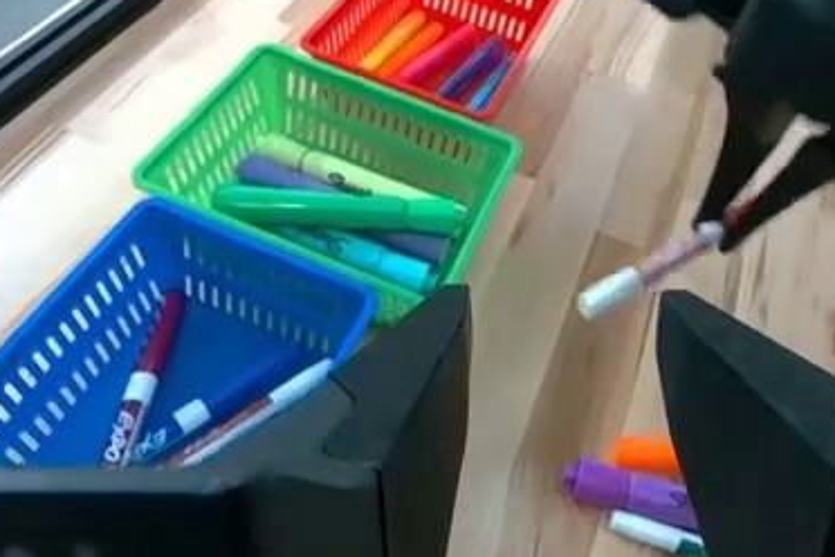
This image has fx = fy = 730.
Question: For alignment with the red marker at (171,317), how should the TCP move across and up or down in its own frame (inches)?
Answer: Left 6.4 inches, down 4.2 inches.

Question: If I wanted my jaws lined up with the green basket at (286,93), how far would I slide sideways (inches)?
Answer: Left 5.3 inches.

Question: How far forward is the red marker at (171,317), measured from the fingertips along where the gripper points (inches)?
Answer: About 7.5 inches.

